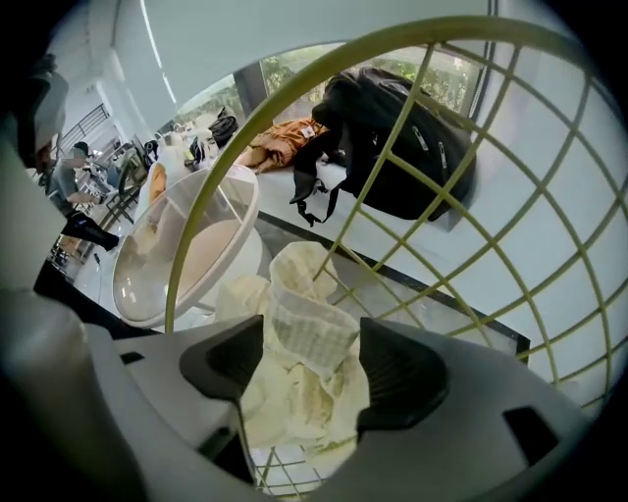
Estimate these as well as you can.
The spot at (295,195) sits 17.7 in from the camera.
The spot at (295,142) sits 17.2 in from the camera.
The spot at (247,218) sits 11.9 in from the camera.
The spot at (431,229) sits 13.1 in from the camera.
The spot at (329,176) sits 17.8 in from the camera.
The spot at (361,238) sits 21.6 in from the camera.
